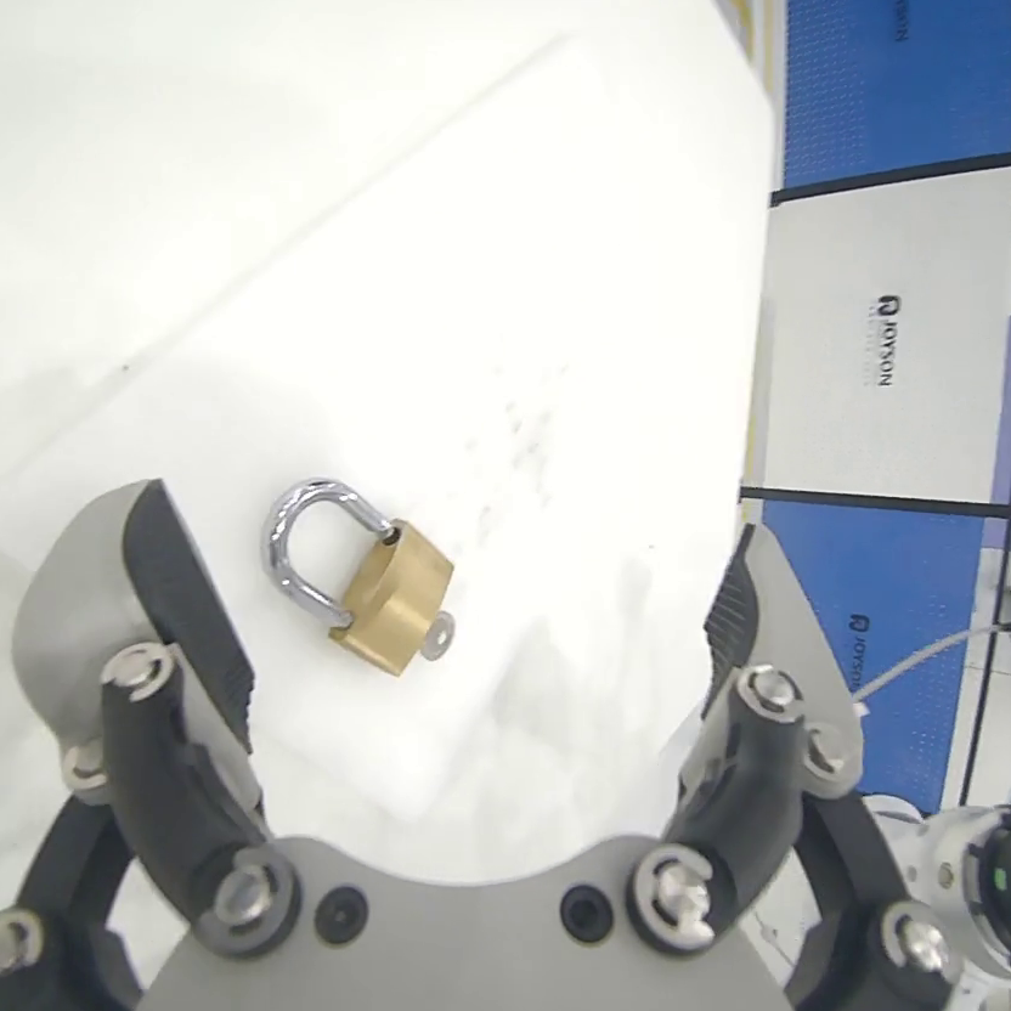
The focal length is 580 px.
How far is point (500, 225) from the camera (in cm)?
22.7
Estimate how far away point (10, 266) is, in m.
0.112
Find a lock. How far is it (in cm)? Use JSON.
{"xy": [391, 613], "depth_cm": 18.3}
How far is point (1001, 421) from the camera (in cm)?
223.1
